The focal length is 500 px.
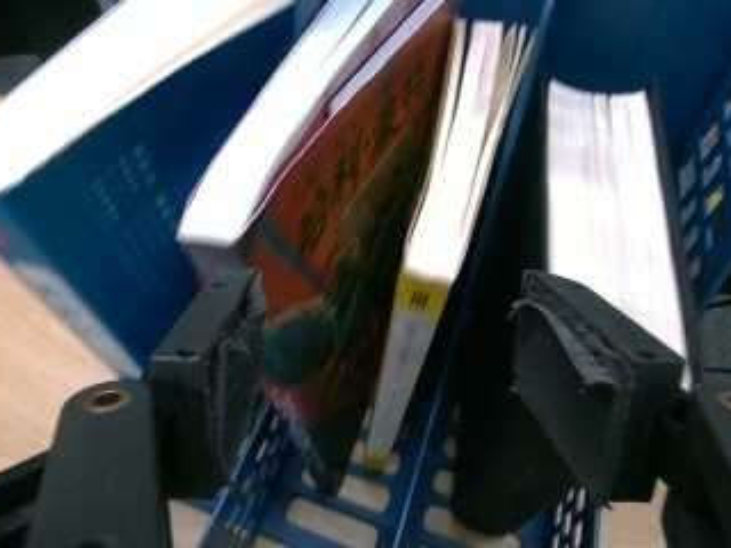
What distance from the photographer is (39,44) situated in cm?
138.6

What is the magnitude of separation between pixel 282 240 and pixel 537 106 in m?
0.129

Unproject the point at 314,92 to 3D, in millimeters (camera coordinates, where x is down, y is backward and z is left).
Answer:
(-58, -156, 16)

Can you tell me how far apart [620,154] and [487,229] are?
0.184ft

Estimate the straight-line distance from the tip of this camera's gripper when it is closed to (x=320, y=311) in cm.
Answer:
8.9

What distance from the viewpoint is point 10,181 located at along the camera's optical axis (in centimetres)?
13.3

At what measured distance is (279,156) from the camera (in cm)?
13.8

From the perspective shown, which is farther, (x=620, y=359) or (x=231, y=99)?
(x=231, y=99)

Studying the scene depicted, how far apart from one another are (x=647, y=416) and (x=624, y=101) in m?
0.183

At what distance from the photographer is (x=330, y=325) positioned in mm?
216

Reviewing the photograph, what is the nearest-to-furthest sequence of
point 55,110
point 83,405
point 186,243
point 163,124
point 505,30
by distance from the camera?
1. point 83,405
2. point 186,243
3. point 55,110
4. point 163,124
5. point 505,30

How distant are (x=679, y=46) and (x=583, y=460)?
0.219 metres

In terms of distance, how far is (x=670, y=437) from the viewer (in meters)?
0.069

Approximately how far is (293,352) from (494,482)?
0.115 m

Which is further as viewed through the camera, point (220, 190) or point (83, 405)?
point (220, 190)

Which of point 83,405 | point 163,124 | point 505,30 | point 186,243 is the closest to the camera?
point 83,405

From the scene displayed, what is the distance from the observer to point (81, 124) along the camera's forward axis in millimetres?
147

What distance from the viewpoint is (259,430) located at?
25.5 centimetres

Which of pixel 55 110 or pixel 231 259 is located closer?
pixel 231 259

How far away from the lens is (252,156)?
0.451 ft

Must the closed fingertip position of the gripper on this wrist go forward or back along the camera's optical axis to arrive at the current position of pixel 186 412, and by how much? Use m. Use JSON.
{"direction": "back", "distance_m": 0.044}

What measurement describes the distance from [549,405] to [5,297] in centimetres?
45.9

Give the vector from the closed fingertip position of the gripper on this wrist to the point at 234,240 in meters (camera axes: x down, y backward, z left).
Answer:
(-0.015, -0.008, 0.037)

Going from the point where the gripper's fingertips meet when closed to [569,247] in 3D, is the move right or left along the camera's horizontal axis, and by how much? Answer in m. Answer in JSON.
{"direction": "right", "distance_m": 0.062}

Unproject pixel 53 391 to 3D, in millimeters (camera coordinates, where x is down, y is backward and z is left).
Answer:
(87, -355, 230)

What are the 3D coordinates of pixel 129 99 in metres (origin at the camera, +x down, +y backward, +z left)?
(-0.056, -0.155, 0.075)

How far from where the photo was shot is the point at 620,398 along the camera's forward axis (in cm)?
7.1
